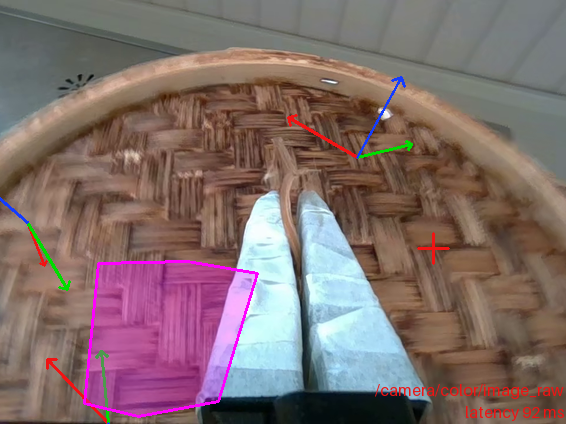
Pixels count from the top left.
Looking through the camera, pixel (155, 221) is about seventeen centimetres away.
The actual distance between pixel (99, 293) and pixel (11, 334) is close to three centimetres.
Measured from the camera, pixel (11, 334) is fourteen centimetres away.
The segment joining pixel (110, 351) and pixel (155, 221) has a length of six centimetres.
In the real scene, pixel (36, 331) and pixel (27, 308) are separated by one centimetre, point to point.
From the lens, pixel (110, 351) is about fourteen centimetres away.
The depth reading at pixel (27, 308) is fifteen centimetres.
